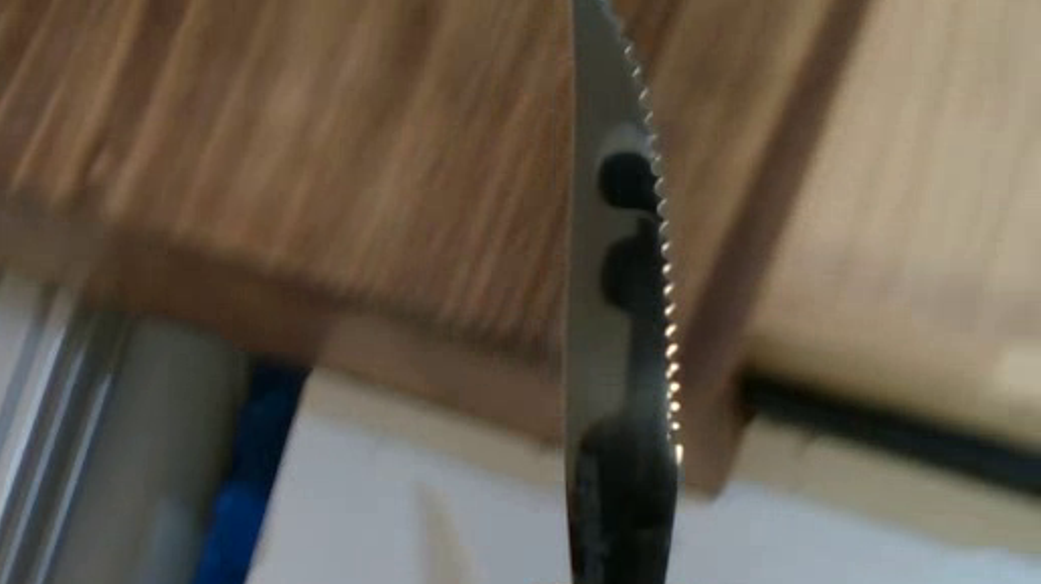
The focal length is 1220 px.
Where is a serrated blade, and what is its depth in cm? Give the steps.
Position in the image: (621, 336)
Opposite edges: (564, 369), (674, 367)
Size in pixels = √((674 − 564)² + (369 − 367)²) = 110 px
True size ≈ 1.4 cm
Depth = focal length × true size / size in pixels = 1220 × 1.4 / 110 = 15.5 cm
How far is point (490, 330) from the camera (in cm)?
34.8
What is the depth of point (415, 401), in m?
0.488
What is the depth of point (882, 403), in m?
0.423
